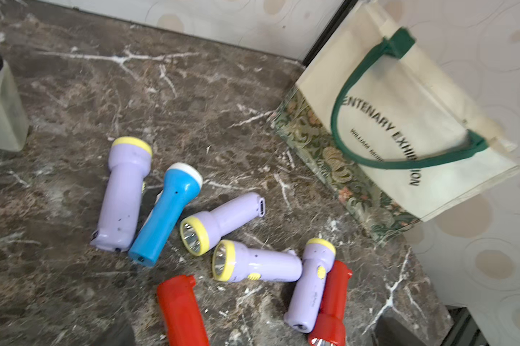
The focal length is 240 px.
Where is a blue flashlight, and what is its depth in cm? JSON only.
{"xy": [183, 179], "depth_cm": 29.5}
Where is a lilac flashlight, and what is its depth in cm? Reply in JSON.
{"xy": [320, 251], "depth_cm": 35.4}
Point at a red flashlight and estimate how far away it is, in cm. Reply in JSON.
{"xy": [327, 335], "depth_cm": 30.1}
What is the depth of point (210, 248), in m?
0.29
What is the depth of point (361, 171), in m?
0.43
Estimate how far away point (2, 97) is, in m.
0.21
